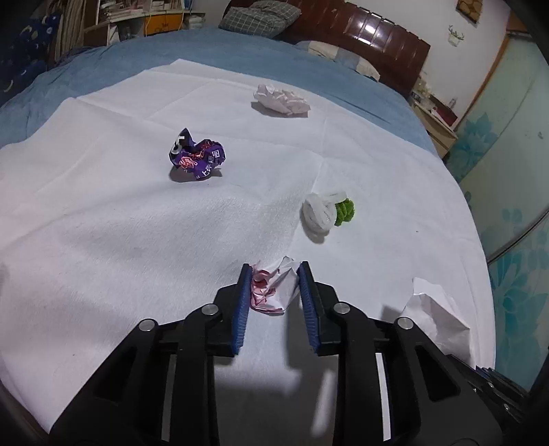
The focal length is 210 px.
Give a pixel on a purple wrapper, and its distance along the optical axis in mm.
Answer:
(197, 160), 166 mm

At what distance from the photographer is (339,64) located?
1.156m

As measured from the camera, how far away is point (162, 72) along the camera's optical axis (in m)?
0.371

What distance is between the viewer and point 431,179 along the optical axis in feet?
1.164

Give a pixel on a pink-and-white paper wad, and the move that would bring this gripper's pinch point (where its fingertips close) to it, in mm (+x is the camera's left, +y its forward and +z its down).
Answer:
(273,290), offset (0, -10, 6)

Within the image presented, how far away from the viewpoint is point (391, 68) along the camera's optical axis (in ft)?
4.137

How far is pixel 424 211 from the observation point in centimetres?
25.8

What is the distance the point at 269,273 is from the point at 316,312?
5.0cm

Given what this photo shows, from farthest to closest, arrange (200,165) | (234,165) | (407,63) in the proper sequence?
(407,63)
(234,165)
(200,165)

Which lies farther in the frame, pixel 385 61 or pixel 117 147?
pixel 385 61

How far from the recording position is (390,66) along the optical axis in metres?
1.253

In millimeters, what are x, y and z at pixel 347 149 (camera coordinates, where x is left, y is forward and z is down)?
(-116, 304, -114)

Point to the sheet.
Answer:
(103, 223)

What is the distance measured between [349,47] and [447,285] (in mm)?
1974

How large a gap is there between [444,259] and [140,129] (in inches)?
16.36

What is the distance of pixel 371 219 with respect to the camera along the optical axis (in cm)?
20.6

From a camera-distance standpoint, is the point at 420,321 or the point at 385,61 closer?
the point at 420,321

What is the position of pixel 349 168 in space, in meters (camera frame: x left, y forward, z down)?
(-0.101, 0.265, -0.071)

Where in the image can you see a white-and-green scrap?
[326, 214]

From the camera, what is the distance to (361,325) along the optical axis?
0.068 metres

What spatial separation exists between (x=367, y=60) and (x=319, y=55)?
48.3 cm

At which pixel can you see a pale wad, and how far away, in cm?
(281, 100), 31.8 cm
